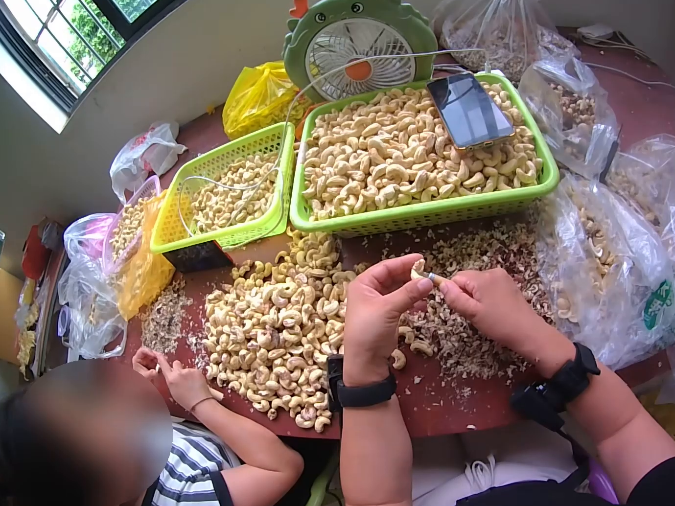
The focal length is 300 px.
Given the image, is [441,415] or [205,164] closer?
[441,415]

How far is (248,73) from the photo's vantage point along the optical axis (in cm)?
59.9

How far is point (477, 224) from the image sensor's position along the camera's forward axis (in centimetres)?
39.4

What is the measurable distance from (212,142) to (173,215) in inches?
12.93

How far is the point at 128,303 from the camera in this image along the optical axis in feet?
1.84

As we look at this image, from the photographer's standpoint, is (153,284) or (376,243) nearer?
(376,243)

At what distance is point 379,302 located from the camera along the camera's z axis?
28.0 centimetres

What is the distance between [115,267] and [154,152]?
412mm

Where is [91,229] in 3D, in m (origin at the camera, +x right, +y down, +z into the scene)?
(-0.868, -0.092, 0.791)

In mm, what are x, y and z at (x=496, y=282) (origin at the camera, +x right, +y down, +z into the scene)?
(153, 27, 261)

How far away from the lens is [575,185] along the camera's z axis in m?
0.30

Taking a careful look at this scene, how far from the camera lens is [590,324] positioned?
25.1 cm

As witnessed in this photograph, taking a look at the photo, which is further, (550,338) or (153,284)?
(153,284)

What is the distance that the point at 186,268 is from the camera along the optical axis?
59.5cm

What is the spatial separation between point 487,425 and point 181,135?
1176 millimetres

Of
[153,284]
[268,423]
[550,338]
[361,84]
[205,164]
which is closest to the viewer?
[550,338]

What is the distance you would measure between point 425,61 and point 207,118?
80.7 cm

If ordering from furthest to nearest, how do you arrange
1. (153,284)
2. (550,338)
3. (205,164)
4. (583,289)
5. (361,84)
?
(205,164) → (153,284) → (361,84) → (583,289) → (550,338)

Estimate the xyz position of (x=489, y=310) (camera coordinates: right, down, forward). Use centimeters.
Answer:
(14.3, 5.4, 25.5)

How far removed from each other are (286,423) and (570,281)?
0.41 meters

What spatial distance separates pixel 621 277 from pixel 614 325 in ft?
0.19

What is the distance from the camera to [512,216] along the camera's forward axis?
0.37 meters

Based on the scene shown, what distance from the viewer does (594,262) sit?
26.7 cm
